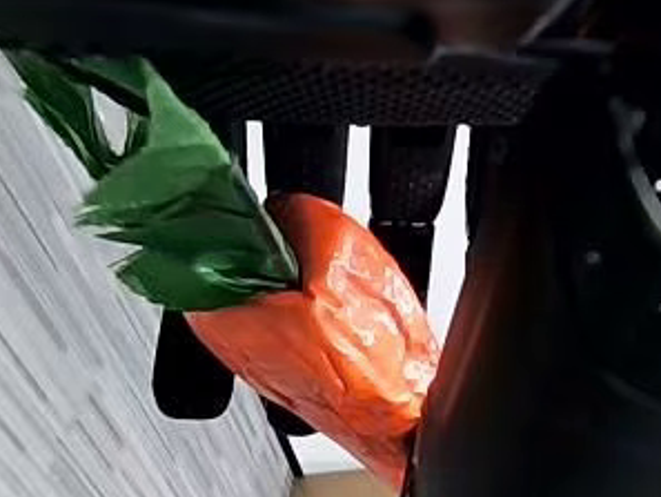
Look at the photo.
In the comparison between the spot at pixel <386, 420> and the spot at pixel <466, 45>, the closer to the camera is the spot at pixel <466, 45>.
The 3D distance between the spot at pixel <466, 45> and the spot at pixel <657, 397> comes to 0.035 m.
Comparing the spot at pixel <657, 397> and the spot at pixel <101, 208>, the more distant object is the spot at pixel <101, 208>.
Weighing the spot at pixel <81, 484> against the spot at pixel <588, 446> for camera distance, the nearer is the spot at pixel <588, 446>.
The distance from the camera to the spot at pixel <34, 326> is 1.312 m.
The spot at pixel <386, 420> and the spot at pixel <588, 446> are 0.051 m apart.
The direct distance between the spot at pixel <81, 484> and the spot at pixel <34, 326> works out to 0.332 m.
